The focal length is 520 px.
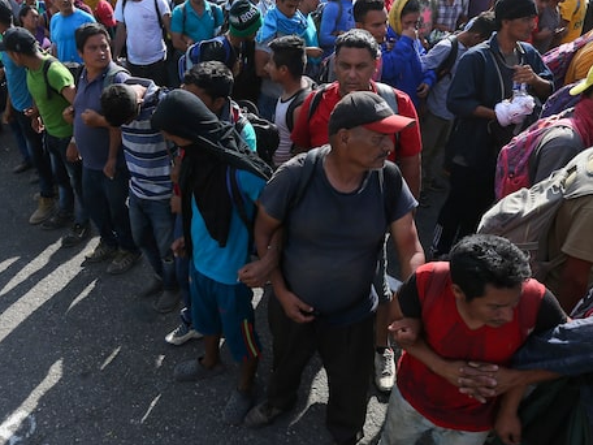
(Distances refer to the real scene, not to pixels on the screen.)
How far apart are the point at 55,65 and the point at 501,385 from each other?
414 centimetres

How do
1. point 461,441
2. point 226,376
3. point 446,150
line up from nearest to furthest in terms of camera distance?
point 461,441 → point 226,376 → point 446,150

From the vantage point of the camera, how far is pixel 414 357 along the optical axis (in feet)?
7.47

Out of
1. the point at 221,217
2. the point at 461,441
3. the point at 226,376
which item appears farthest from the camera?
the point at 226,376

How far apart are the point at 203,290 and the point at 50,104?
2535 mm

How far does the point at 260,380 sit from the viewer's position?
3490mm

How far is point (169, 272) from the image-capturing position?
409 cm

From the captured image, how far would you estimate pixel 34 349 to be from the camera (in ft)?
12.2

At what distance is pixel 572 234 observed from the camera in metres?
2.37

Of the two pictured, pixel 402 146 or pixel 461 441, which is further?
pixel 402 146

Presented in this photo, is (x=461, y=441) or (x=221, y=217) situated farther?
(x=221, y=217)

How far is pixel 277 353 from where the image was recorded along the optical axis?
289cm

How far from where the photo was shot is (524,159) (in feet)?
9.82

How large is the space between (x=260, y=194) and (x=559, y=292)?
148cm

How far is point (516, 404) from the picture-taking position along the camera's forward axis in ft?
7.20

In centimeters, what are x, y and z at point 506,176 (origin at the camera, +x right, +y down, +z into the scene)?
(118, -26, 309)

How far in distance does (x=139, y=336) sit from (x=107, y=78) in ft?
6.49

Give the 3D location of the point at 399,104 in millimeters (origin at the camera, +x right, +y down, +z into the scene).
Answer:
(639, -743, 3372)

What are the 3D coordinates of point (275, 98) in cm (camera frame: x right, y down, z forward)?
(-21, -115, 481)

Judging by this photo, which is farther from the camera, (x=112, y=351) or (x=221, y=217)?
(x=112, y=351)

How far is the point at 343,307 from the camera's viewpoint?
260 cm

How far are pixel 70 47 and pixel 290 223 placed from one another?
14.1 ft

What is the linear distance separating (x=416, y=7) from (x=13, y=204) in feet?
15.1
